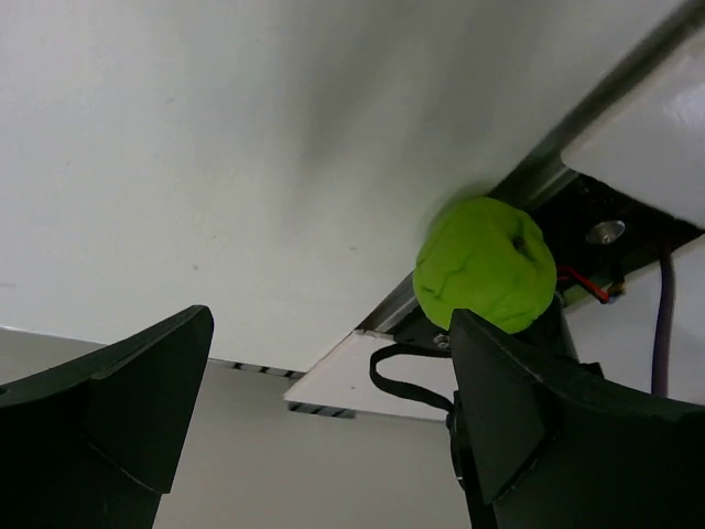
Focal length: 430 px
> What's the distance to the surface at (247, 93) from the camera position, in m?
0.176 meters.
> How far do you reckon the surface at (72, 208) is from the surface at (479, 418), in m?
0.231 meters.
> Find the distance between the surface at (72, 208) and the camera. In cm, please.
23.3 centimeters.
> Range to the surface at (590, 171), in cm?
20.2 centimeters.
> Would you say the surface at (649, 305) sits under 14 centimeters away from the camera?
No.
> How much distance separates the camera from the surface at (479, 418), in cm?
11.6 centimeters.
